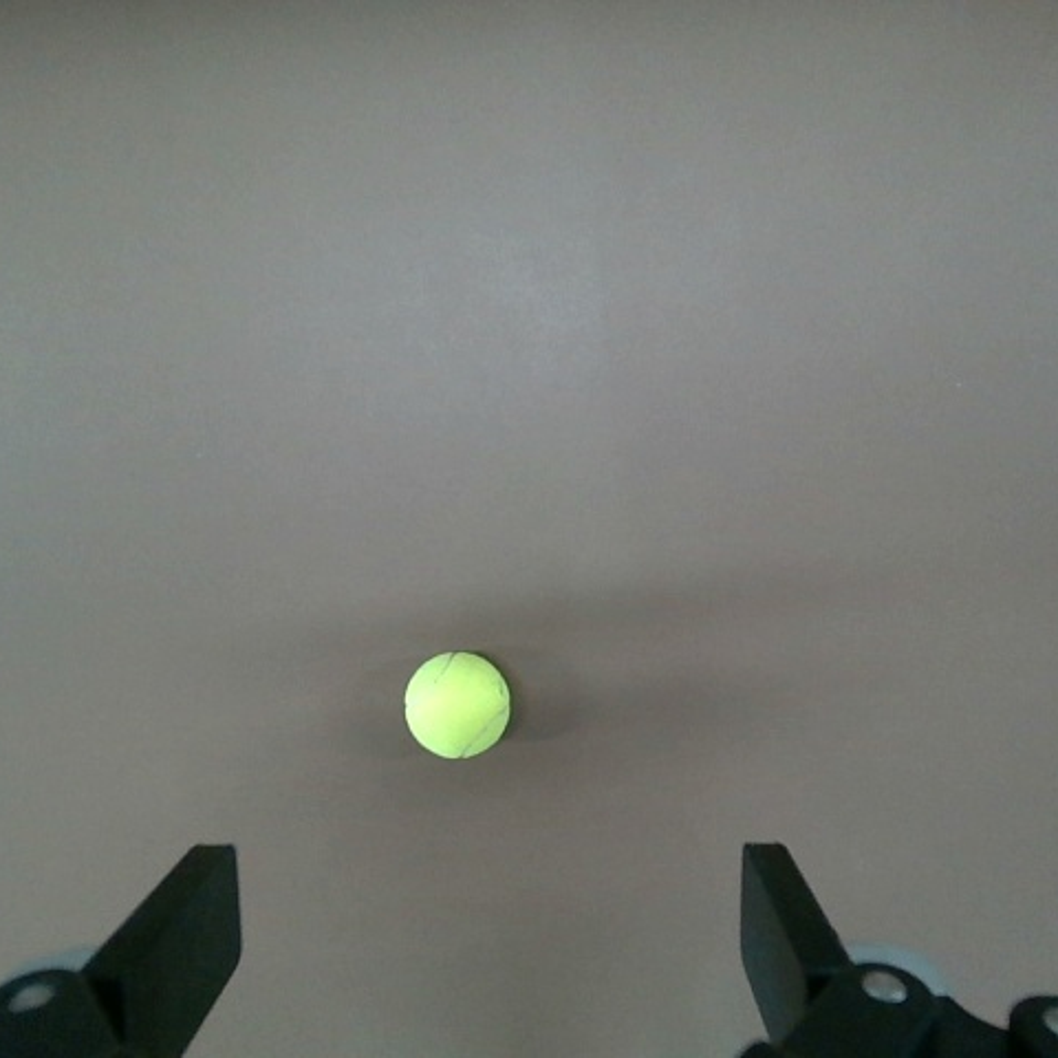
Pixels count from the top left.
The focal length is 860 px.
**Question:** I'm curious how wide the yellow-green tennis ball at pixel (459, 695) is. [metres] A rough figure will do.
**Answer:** Roughly 0.06 m.

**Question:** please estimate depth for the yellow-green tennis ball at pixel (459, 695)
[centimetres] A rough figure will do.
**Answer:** Roughly 51 cm.

